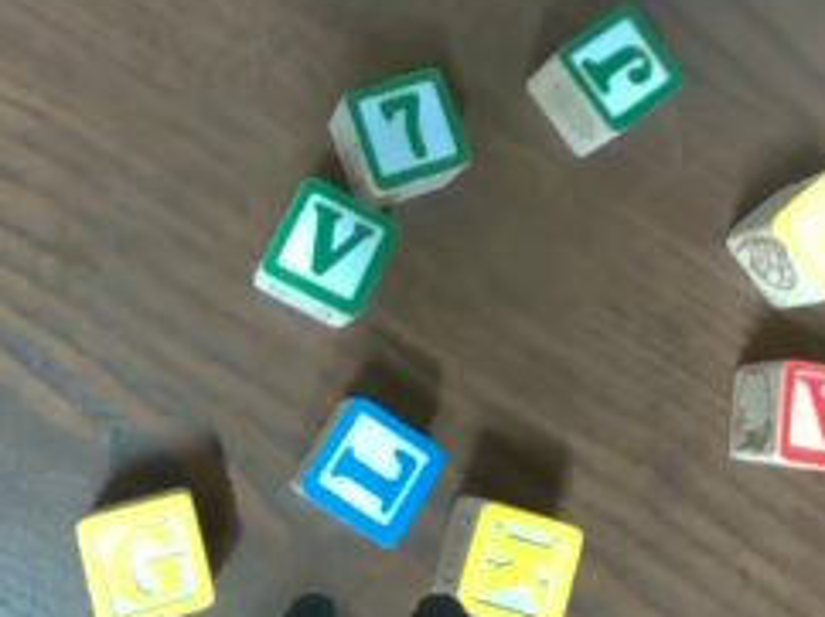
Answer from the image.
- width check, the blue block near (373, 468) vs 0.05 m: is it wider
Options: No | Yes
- No
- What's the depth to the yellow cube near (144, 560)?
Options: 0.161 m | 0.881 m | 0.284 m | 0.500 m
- 0.284 m
